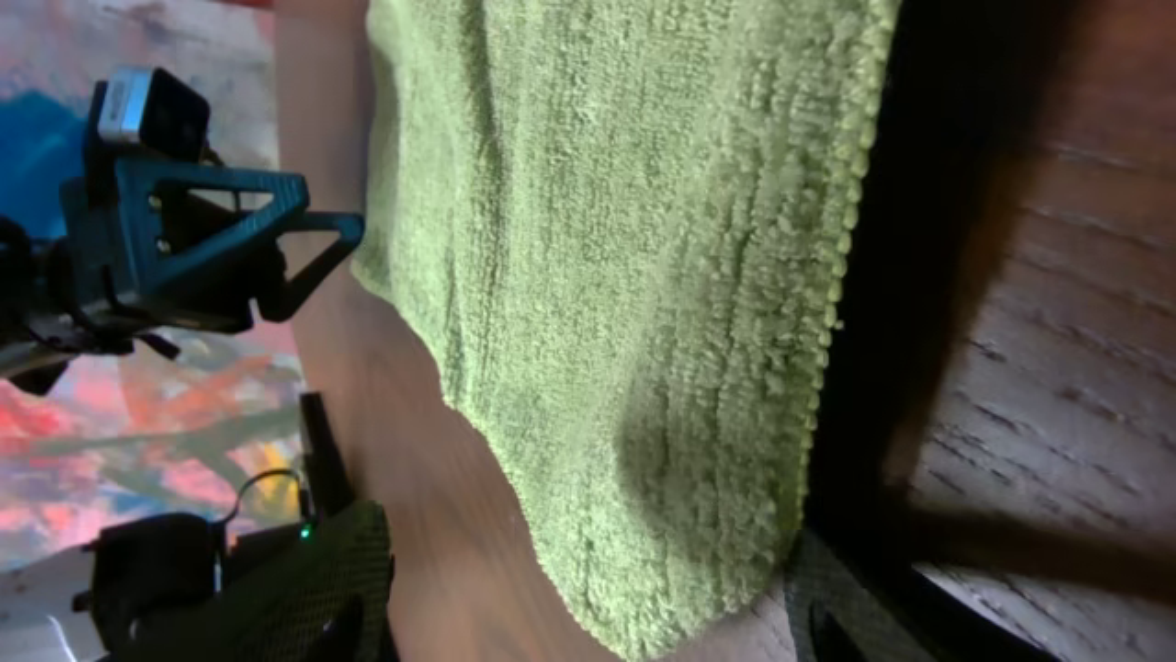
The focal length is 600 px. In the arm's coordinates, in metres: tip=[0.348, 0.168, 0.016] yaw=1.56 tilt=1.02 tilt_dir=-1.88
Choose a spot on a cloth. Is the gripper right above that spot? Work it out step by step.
Cloth: pixel (621, 140)
Going straight down, the gripper lands at: (644, 526)
Error right in the image ~ -0.030 m
Error up in the image ~ 0.068 m
Image right, in the arm's axes = (cos(yaw), sin(yaw)) = (cos(1.56), sin(1.56)) = (0.011, 1.000)
Image up, in the arm's axes = (-sin(yaw), cos(yaw)) = (-1.000, 0.011)
Move = error right * image right + error up * image up = -0.030 * (0.011, 1.000) + 0.068 * (-1.000, 0.011) = (-0.068, -0.029) m
Goal = tip + move = (0.348, 0.168) + (-0.068, -0.029) = (0.280, 0.139) m
Length of the move = sqrt((-0.068)**2 + (-0.029)**2) = 0.074 m
Lined up (within 0.02 m)? 0.074 >= 0.02, so no
